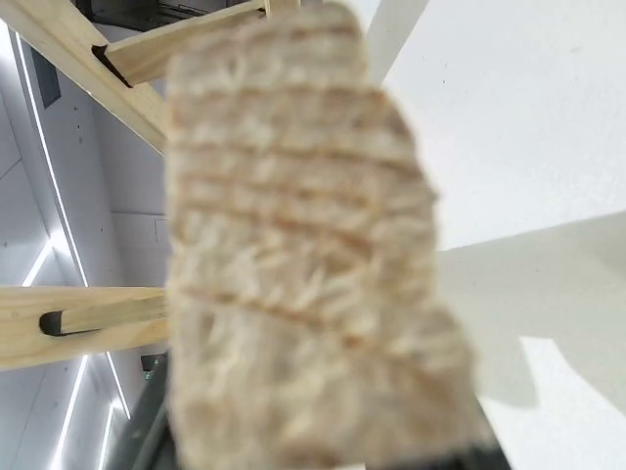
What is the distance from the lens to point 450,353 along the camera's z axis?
0.06m

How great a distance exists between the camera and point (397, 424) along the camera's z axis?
53 millimetres

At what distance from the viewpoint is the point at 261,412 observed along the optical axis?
54 mm

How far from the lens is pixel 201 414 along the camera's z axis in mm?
56

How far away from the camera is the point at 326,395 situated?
0.179 ft

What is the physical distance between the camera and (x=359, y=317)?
59 millimetres

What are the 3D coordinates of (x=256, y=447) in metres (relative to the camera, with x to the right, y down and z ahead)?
(-0.010, 0.035, 0.053)

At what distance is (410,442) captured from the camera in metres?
0.05

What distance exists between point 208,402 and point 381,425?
32 millimetres

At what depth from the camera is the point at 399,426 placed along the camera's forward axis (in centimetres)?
5.3

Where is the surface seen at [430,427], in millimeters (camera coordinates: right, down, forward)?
(22, 32, 54)

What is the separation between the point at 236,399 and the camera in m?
0.06

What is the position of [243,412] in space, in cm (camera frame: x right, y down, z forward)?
(-1.3, 2.9, 5.5)
